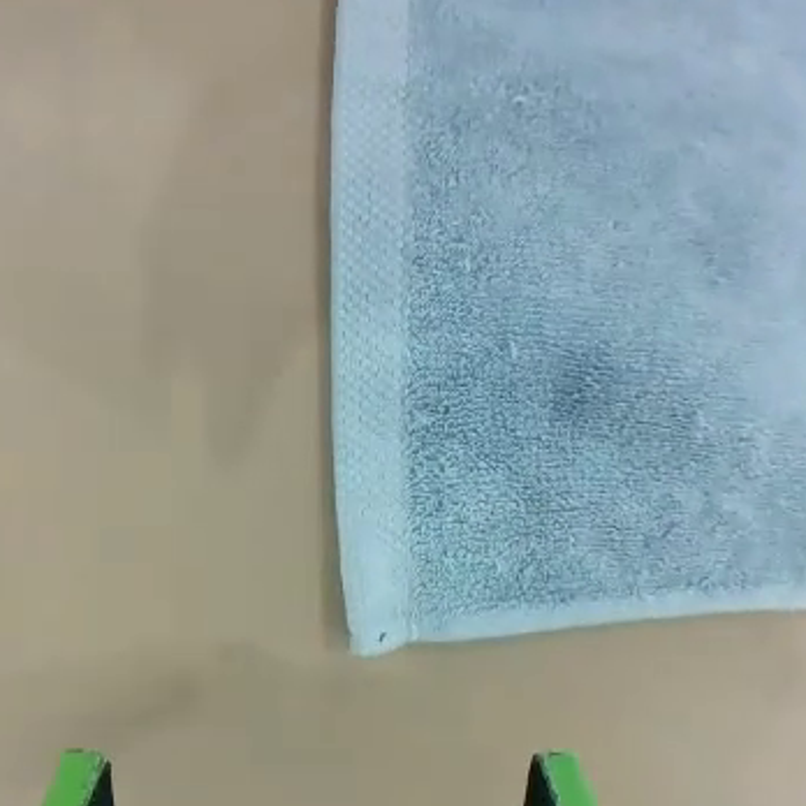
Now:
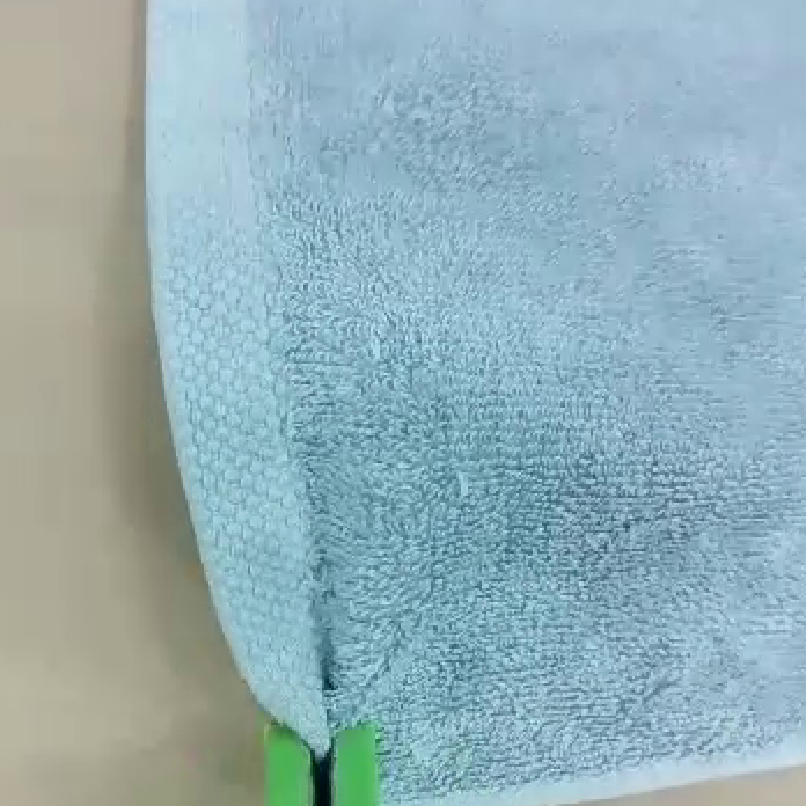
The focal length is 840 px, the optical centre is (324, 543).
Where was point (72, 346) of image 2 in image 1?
[264, 228]
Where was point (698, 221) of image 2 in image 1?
[695, 189]
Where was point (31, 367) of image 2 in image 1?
[230, 240]
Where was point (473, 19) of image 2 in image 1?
[559, 36]
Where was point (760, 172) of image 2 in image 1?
[739, 160]
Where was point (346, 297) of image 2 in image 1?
[468, 213]
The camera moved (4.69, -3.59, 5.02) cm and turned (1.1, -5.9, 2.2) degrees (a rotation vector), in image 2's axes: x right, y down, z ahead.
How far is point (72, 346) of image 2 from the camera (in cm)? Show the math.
In image 1: (264, 228)
Lens distortion: too large to triangulate
Depth by eye ≈ 14.1 cm
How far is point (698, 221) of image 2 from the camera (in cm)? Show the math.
In image 1: (695, 189)
Lens distortion: too large to triangulate
Depth by eye ≈ 13.8 cm
